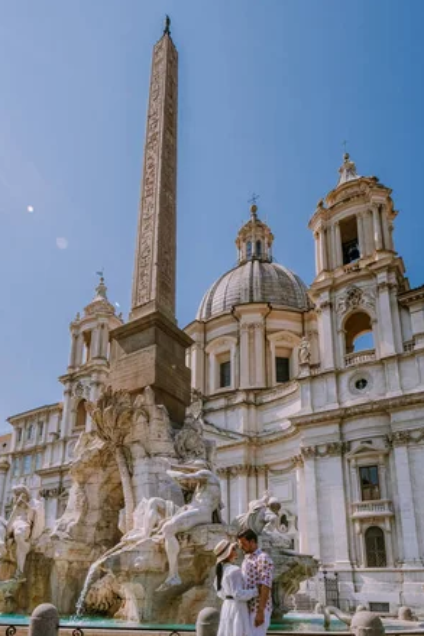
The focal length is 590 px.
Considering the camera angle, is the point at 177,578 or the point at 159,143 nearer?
the point at 177,578

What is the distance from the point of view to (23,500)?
14497mm

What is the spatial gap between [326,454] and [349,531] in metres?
3.95

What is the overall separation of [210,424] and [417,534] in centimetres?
1574

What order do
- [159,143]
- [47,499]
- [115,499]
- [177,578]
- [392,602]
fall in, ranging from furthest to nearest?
[47,499] > [392,602] > [159,143] > [115,499] > [177,578]

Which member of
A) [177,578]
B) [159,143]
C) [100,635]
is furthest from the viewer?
[159,143]

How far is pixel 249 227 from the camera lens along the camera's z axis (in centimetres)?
5421

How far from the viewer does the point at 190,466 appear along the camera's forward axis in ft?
41.6

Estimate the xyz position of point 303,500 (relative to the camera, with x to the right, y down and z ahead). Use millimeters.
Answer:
(5048, 10089, 33172)

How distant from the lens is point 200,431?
48.5 ft

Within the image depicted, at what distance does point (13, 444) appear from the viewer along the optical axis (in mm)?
53382

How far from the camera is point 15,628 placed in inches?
322

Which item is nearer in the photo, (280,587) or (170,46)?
(280,587)

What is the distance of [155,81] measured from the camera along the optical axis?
21079mm

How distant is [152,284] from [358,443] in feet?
61.1

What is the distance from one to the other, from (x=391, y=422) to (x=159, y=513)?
818 inches

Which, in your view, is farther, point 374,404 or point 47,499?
point 47,499

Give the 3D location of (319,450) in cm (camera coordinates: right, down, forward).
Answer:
(577, 709, 3212)

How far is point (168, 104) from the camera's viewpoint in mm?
20485

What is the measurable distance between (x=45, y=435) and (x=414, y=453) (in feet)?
107

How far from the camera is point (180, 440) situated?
46.1 feet

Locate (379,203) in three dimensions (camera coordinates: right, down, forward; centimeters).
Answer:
(1035, -710, 3602)

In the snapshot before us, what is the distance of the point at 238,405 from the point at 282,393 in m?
3.32
